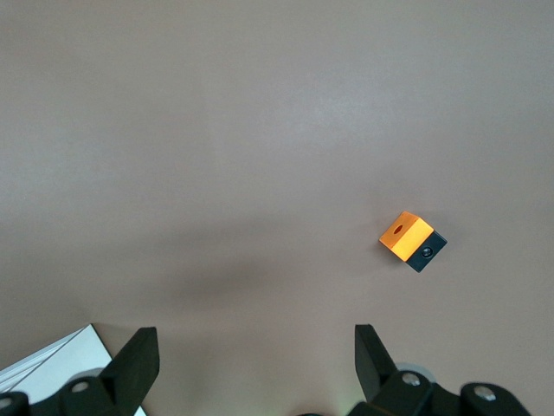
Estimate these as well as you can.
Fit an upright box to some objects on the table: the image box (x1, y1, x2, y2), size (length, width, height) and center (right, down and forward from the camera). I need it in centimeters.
1. orange and black block: [379, 211, 447, 272], [7.5, 7.2, 7.4], [23.4, 5.3, 58.8] cm

